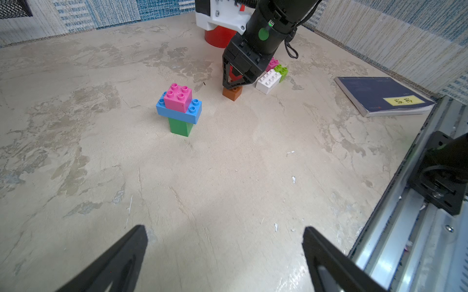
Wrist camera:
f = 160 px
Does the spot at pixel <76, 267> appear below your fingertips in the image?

yes

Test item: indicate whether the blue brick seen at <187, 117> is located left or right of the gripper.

left

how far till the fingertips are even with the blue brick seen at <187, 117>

17.1 cm

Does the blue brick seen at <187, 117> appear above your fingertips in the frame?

yes

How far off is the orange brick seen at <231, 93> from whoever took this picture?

33.9 cm

